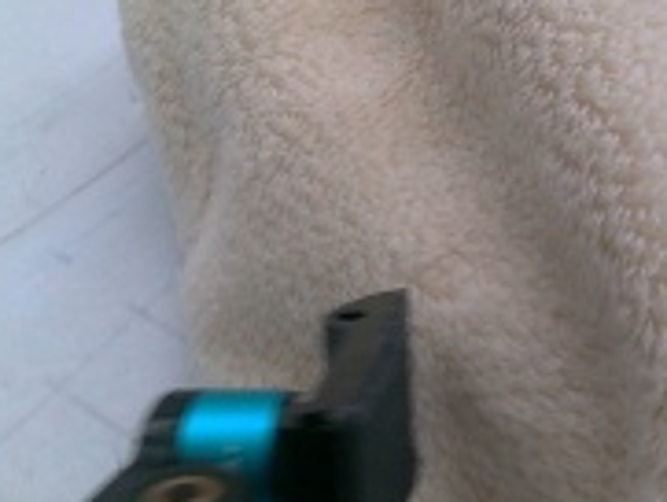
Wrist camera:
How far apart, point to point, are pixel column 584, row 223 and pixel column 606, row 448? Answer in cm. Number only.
2.9
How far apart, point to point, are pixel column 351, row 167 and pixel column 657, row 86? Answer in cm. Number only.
5.3
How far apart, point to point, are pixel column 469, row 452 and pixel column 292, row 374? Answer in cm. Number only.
3.2
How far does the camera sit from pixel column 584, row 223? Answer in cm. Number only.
9.8
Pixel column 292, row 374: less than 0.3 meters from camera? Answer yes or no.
yes
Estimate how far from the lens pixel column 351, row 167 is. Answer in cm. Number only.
13.5
